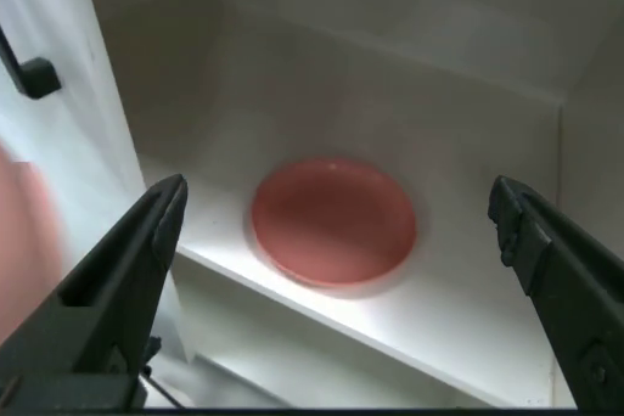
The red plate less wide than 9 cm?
Nope
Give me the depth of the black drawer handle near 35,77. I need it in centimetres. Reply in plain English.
I'd estimate 23 cm.
